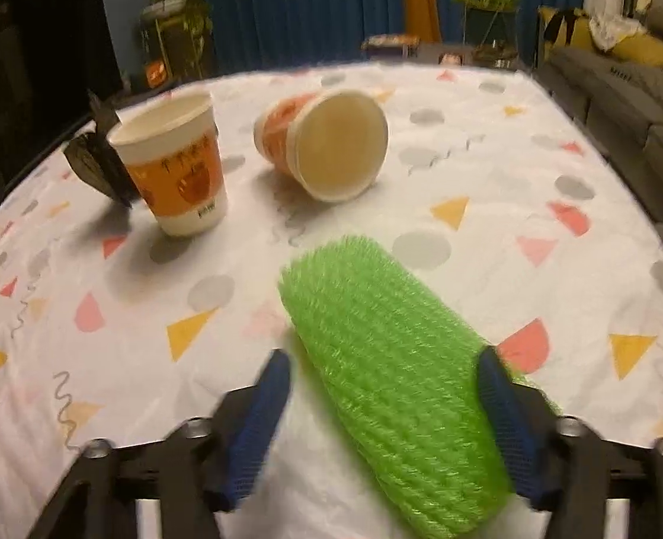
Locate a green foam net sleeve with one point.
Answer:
[390, 389]

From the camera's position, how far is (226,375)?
0.151 meters

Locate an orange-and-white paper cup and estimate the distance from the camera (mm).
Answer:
[176, 170], 189 mm

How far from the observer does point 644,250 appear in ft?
0.535

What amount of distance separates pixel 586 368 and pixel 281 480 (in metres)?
0.132

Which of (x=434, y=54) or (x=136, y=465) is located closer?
(x=136, y=465)

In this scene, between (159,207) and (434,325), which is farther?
(159,207)

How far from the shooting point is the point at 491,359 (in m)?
0.099

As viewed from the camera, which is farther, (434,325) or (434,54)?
(434,54)

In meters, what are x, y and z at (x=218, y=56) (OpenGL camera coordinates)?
(-1.087, 1.908, -2.824)

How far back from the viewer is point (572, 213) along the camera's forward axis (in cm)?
19.4

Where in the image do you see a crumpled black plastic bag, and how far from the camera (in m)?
(99, 164), 0.221 m

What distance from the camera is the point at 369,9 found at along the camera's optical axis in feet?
7.872

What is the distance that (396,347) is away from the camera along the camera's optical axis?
11.8 centimetres

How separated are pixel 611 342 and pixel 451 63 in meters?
1.168

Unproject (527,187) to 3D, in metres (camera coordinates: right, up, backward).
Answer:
(0.131, 0.056, -0.218)

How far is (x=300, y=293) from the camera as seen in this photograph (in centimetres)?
14.3

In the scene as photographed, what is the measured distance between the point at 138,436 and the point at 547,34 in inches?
107.18

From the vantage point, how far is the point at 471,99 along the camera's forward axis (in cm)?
33.5

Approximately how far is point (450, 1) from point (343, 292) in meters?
3.124
